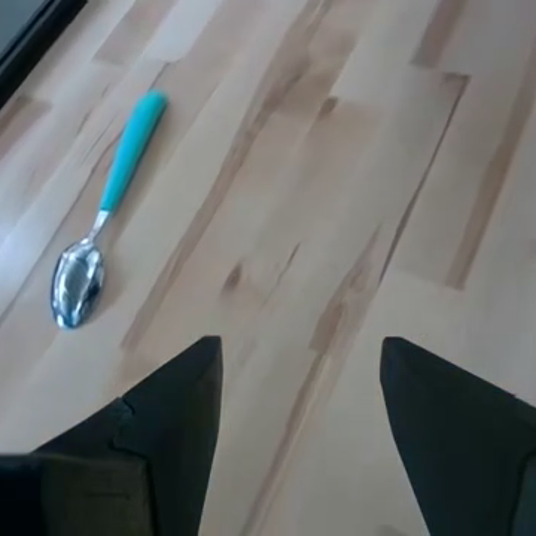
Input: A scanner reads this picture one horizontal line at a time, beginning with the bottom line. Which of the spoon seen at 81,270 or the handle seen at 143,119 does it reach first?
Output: the spoon
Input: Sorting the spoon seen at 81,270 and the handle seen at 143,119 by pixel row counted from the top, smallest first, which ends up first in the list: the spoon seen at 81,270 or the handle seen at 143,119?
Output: the handle
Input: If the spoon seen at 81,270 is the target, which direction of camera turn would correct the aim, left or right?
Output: left
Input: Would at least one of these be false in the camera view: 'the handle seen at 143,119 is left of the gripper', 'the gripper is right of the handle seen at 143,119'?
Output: no
